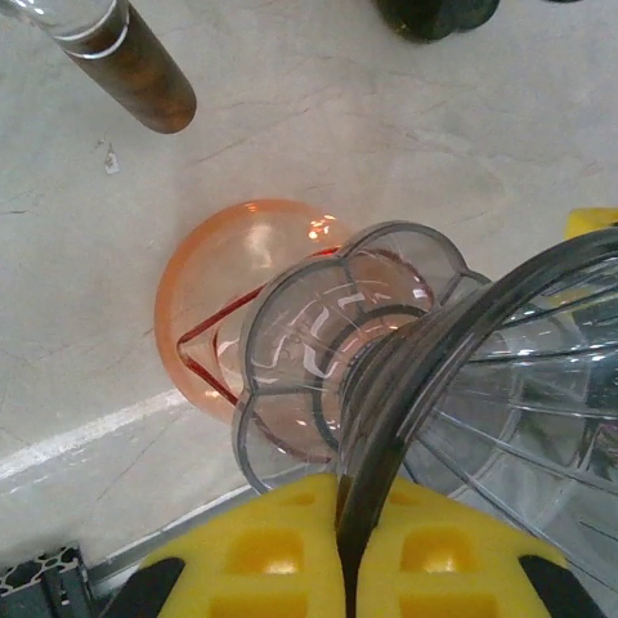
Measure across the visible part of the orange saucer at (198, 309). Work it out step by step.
Real span ≈ 9.9 cm
Edges: (173, 381), (289, 200)
Apparent span = √((289 − 173)² + (381 − 200)²) = 215 px
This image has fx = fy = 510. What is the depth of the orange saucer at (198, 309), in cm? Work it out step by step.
Depth = focal length × real span ÷ apparent span = 510 × 9.9 ÷ 215 = 23.5 cm
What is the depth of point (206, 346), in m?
0.230
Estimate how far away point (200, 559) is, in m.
0.062
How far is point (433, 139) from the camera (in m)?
0.269
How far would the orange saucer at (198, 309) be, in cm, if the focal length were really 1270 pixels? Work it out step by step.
Depth = focal length × real span ÷ apparent span = 1270 × 9.9 ÷ 215 = 58.5 cm
